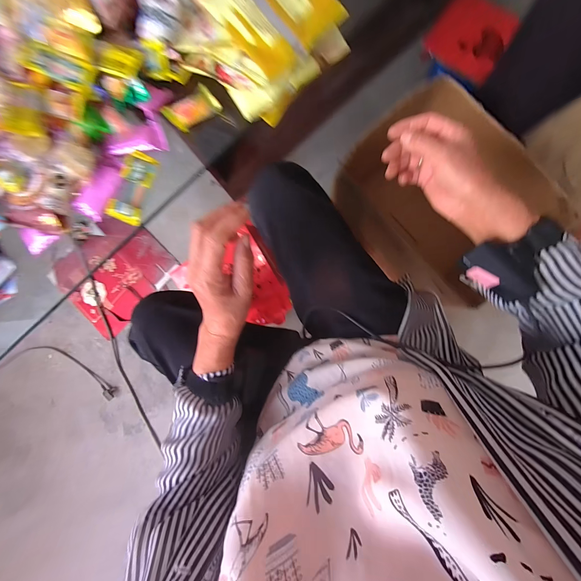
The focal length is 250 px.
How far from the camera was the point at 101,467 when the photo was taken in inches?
36.13

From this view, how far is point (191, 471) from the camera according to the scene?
269mm

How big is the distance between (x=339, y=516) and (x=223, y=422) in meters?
0.163

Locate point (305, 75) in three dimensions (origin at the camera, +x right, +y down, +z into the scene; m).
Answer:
(0.020, -0.276, 0.316)

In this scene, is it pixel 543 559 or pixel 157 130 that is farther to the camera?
pixel 157 130

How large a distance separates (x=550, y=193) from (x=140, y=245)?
3.574 ft

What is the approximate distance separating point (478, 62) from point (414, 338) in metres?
0.730

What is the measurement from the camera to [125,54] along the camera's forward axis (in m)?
0.313

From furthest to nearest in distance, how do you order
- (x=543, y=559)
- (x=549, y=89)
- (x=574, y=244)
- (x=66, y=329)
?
(x=66, y=329), (x=549, y=89), (x=574, y=244), (x=543, y=559)

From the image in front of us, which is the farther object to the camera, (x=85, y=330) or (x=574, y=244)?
(x=85, y=330)

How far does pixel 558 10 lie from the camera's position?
0.343 m

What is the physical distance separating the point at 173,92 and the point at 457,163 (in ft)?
1.248

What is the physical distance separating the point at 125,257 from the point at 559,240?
1.042 metres

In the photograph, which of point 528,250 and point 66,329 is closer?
point 528,250

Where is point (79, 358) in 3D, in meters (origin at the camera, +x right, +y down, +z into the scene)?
(-0.795, 0.258, 0.931)

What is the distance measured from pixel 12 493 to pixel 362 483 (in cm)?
157.3

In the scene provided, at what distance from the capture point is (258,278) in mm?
640

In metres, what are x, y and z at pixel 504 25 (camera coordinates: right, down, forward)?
(0.486, -0.602, 0.560)

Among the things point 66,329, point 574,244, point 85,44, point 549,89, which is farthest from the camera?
point 66,329

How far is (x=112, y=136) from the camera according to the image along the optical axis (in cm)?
33.8

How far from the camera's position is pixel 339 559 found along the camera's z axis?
16.1 centimetres

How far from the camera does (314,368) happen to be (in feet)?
1.084

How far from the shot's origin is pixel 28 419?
94.9 centimetres
